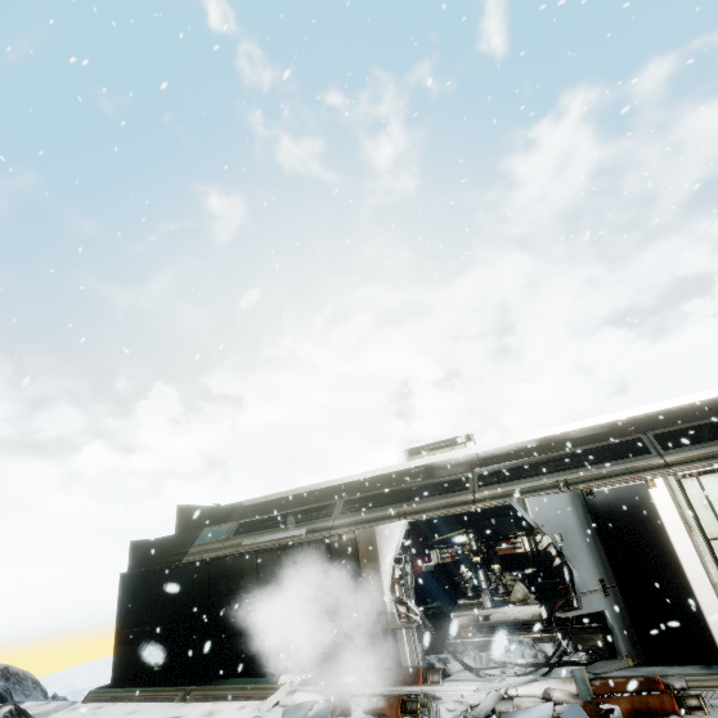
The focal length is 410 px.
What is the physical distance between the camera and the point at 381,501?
1503 cm

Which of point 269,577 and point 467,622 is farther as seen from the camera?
point 467,622

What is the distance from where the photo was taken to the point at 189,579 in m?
11.0

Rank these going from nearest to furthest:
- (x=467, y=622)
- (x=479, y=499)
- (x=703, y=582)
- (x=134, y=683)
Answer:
(x=703, y=582) → (x=479, y=499) → (x=134, y=683) → (x=467, y=622)

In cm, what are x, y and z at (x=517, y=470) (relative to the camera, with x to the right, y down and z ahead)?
(504, 365, 1332)

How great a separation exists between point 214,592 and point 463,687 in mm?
6589

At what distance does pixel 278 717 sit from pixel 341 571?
283 centimetres

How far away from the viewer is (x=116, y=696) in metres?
10.0

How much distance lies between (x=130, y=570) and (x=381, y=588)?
28.4 ft

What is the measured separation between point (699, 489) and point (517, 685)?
4.42m

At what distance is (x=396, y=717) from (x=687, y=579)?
5.25 meters

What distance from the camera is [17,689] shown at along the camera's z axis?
42.7 ft

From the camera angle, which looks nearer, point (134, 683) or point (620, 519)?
point (620, 519)

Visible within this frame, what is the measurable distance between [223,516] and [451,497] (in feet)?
28.9

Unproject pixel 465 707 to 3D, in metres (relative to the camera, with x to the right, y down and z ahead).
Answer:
(1.72, 5.75, 6.79)

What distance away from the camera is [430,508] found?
30.8 feet

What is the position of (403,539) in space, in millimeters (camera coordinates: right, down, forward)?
(976, 4131, 9284)

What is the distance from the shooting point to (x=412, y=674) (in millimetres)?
7497

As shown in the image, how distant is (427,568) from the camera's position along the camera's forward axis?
1757cm

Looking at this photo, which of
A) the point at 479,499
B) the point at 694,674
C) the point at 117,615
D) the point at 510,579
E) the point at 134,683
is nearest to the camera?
the point at 694,674

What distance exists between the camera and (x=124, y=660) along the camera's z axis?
437 inches

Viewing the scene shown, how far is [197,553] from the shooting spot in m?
11.7

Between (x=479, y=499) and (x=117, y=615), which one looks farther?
(x=117, y=615)
